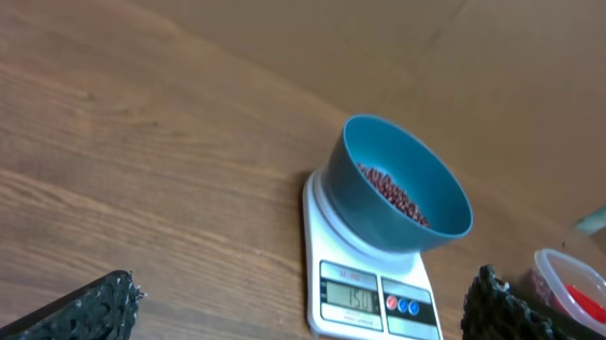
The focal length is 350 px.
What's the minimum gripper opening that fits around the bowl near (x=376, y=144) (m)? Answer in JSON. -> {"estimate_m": 0.136}
